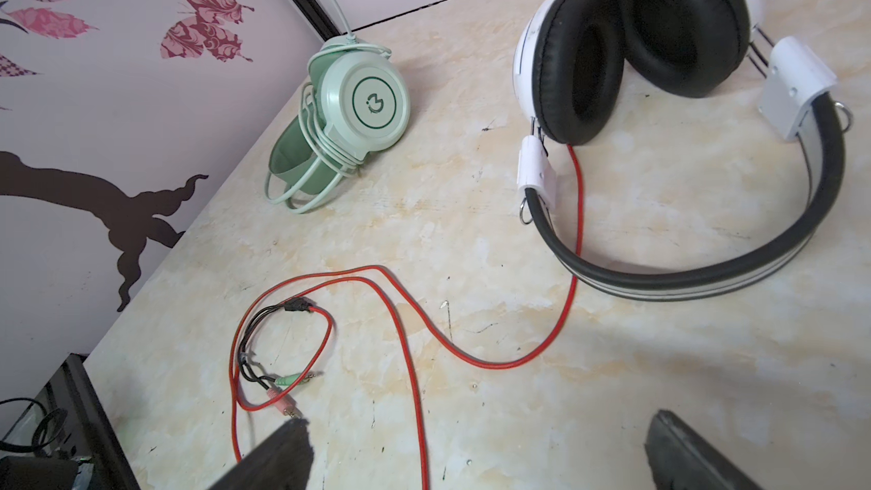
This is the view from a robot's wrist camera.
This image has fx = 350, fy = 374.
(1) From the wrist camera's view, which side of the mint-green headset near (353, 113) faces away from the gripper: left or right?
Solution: left
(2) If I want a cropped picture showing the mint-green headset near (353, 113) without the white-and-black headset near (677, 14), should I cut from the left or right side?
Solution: right
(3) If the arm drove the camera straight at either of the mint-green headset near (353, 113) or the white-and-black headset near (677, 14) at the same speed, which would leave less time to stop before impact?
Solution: the white-and-black headset
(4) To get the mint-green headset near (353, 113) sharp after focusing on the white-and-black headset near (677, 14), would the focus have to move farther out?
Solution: yes
